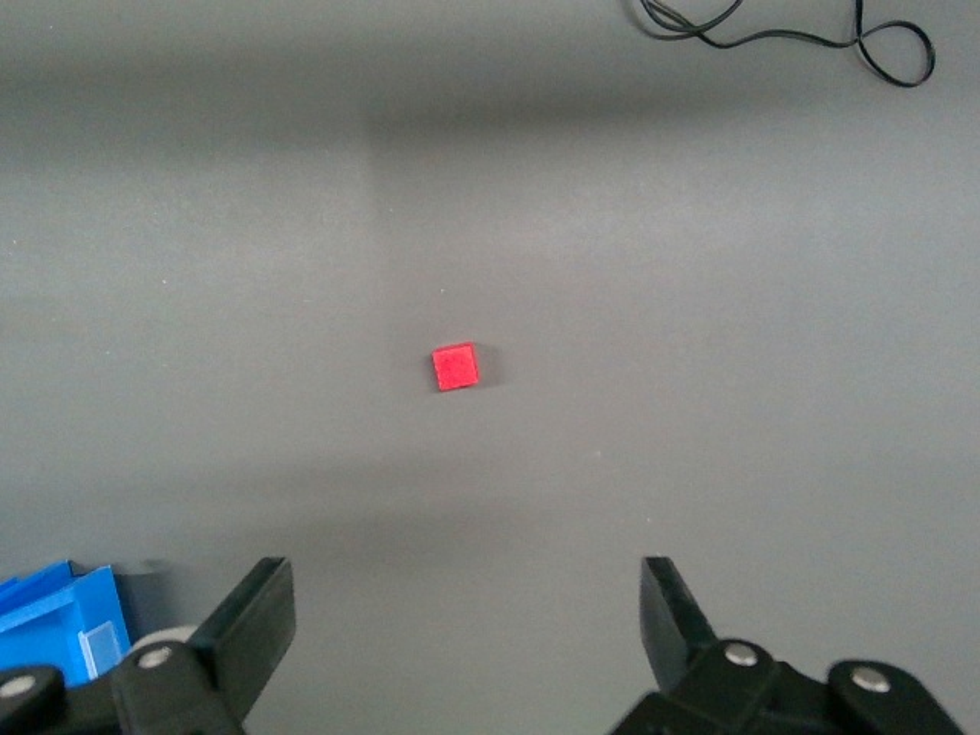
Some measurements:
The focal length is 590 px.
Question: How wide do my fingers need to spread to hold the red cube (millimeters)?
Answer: 39

